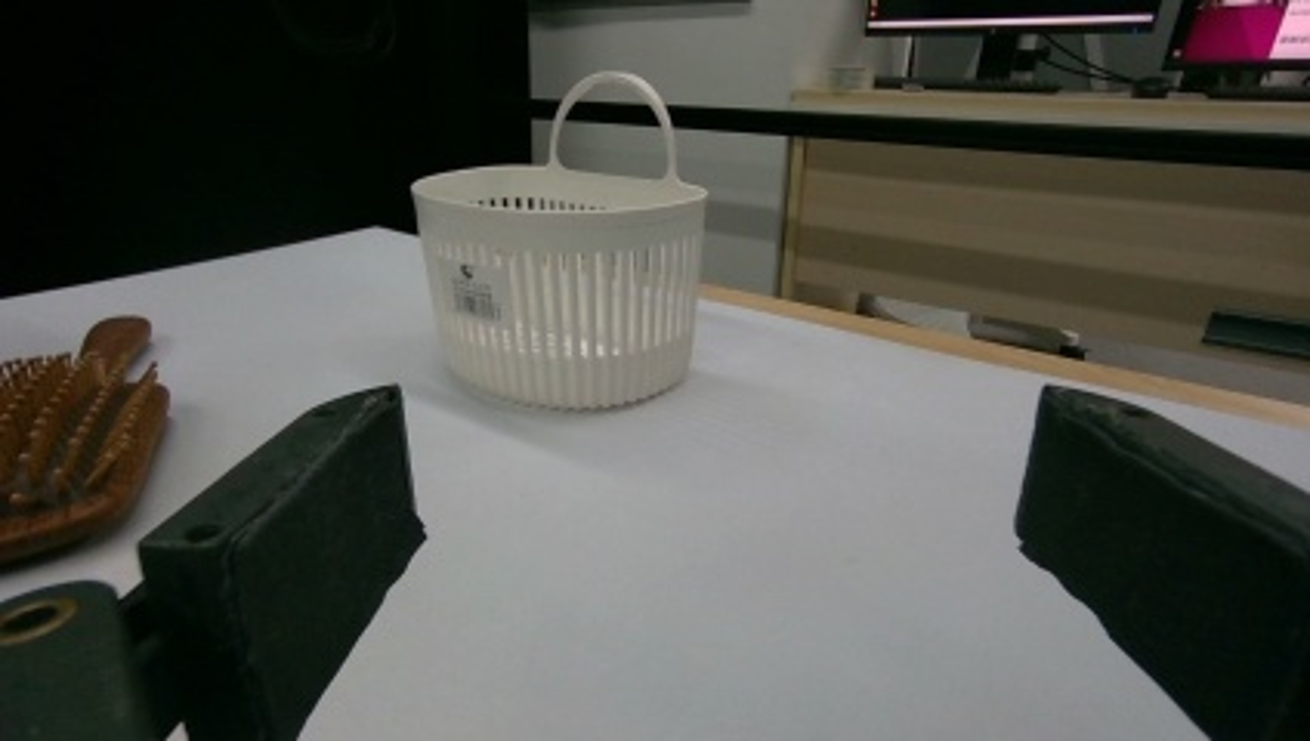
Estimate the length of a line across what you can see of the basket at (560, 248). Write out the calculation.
Physical span: about 14.0 cm
Edge pixels: (426, 272), (703, 221)
Apparent span = sqrt((703 - 426)^2 + (272 - 221)^2) = 282 px
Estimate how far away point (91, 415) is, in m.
0.27
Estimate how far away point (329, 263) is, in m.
0.58
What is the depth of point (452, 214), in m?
0.31
